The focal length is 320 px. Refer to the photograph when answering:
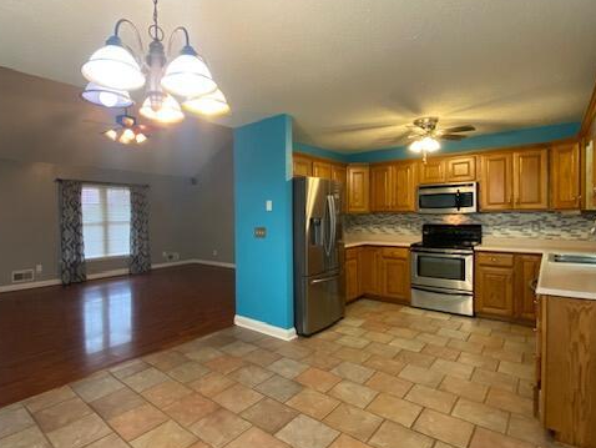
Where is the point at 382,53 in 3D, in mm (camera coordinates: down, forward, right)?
(-1114, 2171, 526)

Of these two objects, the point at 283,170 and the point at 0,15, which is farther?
the point at 283,170

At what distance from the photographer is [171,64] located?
4.02 feet

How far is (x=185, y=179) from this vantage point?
8279 millimetres

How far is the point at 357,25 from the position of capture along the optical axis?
6.01ft

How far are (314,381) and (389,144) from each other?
11.8ft

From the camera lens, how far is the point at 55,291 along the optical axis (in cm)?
530

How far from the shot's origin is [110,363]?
106 inches

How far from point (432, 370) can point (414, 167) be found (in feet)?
9.78

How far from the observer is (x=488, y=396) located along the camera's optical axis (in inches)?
97.6

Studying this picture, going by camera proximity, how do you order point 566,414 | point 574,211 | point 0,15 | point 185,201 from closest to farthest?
1. point 0,15
2. point 566,414
3. point 574,211
4. point 185,201

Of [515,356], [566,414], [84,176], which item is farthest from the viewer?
[84,176]

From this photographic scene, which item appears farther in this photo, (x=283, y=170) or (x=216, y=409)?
(x=283, y=170)

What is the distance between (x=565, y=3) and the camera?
1775mm

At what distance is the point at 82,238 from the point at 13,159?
6.13 ft

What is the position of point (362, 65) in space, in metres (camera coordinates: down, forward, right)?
(-1.12, 2.33, 0.43)

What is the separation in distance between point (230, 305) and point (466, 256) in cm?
322

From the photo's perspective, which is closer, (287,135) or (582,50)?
(582,50)

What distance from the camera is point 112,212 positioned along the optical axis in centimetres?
677

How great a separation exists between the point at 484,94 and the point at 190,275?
6087mm

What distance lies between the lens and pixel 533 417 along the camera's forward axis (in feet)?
7.39

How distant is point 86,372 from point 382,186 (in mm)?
4447

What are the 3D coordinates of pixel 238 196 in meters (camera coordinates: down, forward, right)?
(-0.33, 3.83, -0.74)
